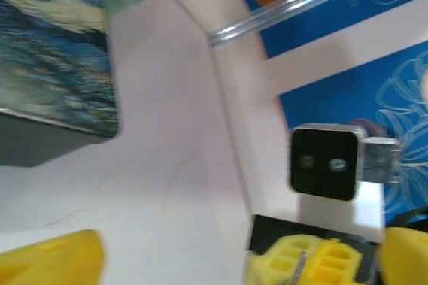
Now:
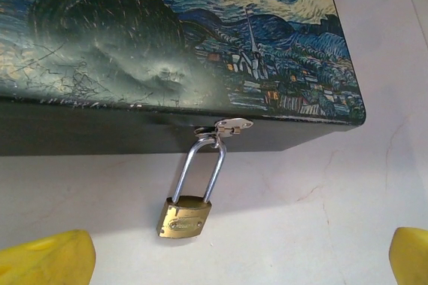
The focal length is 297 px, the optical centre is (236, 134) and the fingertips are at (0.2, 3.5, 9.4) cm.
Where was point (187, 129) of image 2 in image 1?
out of view
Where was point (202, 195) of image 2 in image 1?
out of view
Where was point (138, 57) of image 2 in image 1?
out of view
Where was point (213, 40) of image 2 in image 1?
out of view
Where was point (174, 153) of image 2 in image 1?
out of view
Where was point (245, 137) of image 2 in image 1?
out of view
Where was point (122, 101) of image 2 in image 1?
out of view
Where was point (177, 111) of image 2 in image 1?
out of view
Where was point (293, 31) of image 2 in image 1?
[35, 27]
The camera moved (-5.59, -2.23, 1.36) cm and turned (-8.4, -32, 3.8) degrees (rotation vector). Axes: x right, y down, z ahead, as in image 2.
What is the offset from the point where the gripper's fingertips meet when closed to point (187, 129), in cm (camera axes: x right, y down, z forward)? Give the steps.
Same point in image 1: out of view, so can't triangulate
Depth by eye ≈ 16.0 cm
Right of the camera = (x - centre x) · depth / focal length = (187 - 236) · 16.0 / 297 = -2.6 cm
Down from the camera = (y - centre y) · depth / focal length = (129 - 134) · 16.0 / 297 = -0.3 cm
From the fingertips = (right, down, depth) - fingertips = (-2.6, -0.3, 16.0) - (0.2, 3.5, 9.4) = (-2.8, -3.8, 6.6) cm
Would closing now pinch that exact spot? no
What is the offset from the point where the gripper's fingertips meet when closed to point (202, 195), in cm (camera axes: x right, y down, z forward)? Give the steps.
Same point in image 1: out of view, so can't triangulate
Depth by eye ≈ 21.8 cm
Right of the camera = (x - centre x) · depth / focal length = (202 - 236) · 21.8 / 297 = -2.5 cm
Down from the camera = (y - centre y) · depth / focal length = (195 - 134) · 21.8 / 297 = 4.5 cm
From the fingertips = (right, down, depth) - fingertips = (-2.5, 4.5, 21.8) - (0.2, 3.5, 9.4) = (-2.7, 1.0, 12.4) cm
Would closing now pinch that exact spot? no
